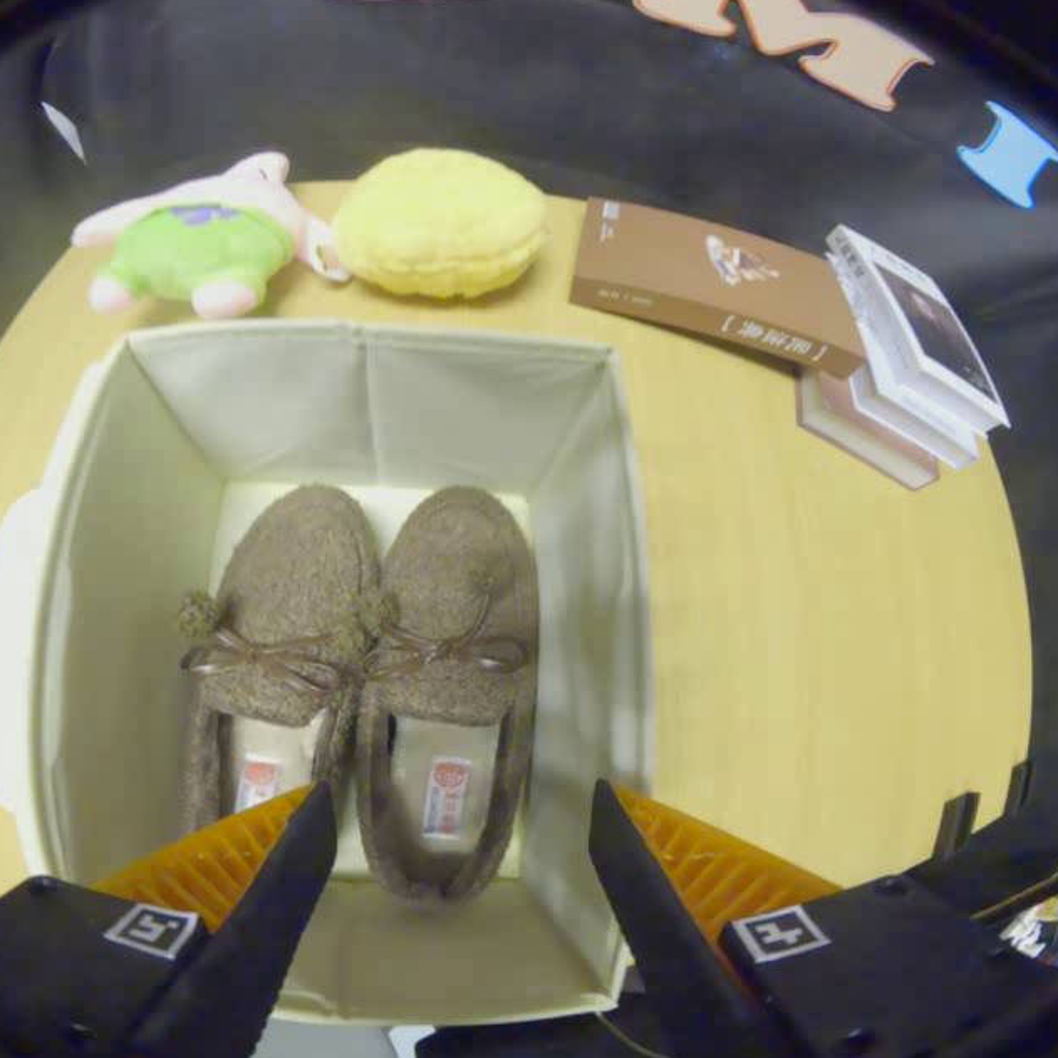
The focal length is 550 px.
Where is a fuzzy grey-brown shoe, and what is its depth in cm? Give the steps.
Position in the image: (453, 684)
Endpoints: (366, 687), (535, 700)
Span in pixels = √((535 − 366)² + (700 − 687)²) = 169 px
Actual span ≈ 7.9 cm
Depth = focal length × actual span ÷ span in pixels = 550 × 7.9 ÷ 169 = 25.7 cm
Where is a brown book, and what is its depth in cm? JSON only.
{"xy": [678, 270], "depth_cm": 37.2}
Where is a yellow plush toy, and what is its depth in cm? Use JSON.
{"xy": [440, 228], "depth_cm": 29.5}
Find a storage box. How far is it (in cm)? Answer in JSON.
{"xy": [230, 413], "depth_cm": 22.3}
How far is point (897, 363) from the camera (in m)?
0.354
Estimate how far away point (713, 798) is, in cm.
31.7
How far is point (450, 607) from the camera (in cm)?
25.3
